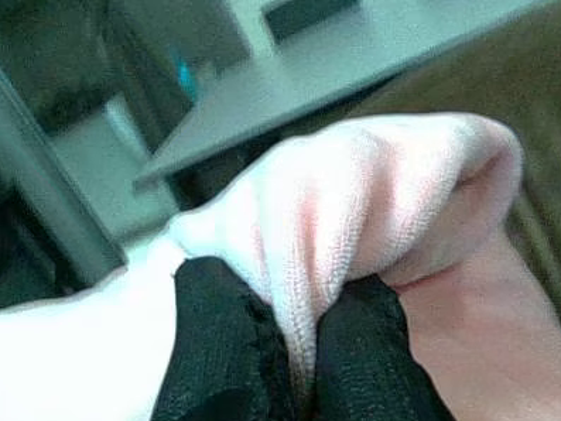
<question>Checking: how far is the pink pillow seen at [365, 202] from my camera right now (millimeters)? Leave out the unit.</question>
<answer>83</answer>
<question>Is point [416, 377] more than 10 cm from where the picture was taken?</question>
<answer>no</answer>
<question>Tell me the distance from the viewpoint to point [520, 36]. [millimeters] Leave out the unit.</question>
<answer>653</answer>
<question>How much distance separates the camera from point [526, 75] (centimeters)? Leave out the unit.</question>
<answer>63</answer>
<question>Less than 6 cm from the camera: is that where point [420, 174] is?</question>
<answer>no</answer>
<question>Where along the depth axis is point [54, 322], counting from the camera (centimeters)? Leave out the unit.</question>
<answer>13</answer>
